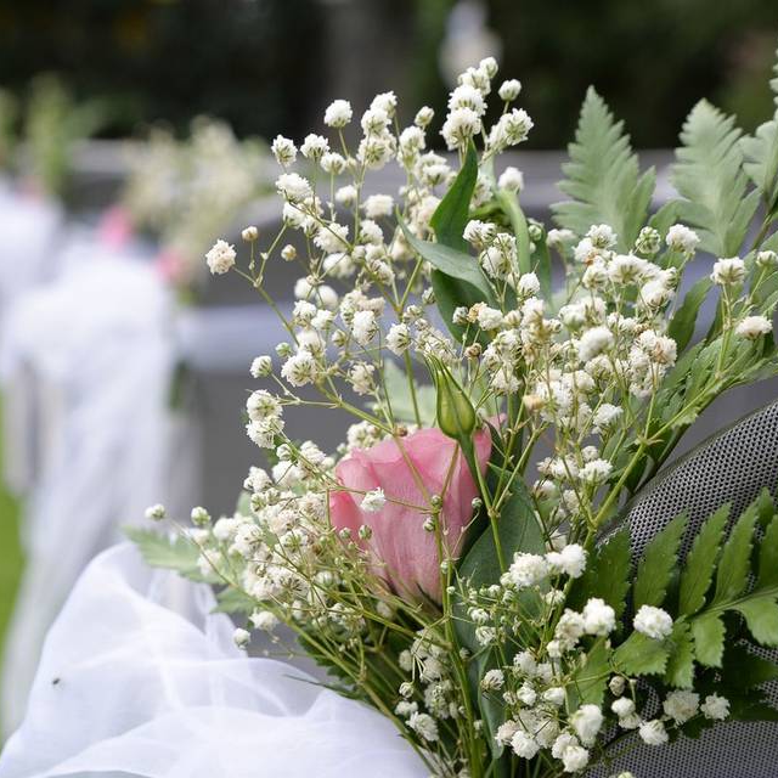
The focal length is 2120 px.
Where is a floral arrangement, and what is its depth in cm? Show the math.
Position in the image: (191, 191)
Opposite edges: (159, 269), (227, 124)
Span in pixels = √((227 − 159)² + (269 − 124)²) = 160 px
Real span ≈ 19.9 cm
Depth = focal length × real span ÷ span in pixels = 2120 × 19.9 ÷ 160 = 263.7 cm
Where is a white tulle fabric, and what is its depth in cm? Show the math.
Position in the image: (91, 437)
Opposite edges: (4, 736), (128, 261)
Span in pixels = √((128 − 4)² + (736 − 261)²) = 491 px
Real span ≈ 59.2 cm
Depth = focal length × real span ÷ span in pixels = 2120 × 59.2 ÷ 491 = 255.6 cm
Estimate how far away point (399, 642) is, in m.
1.30
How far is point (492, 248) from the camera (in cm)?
127.4
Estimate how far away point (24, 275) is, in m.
3.47
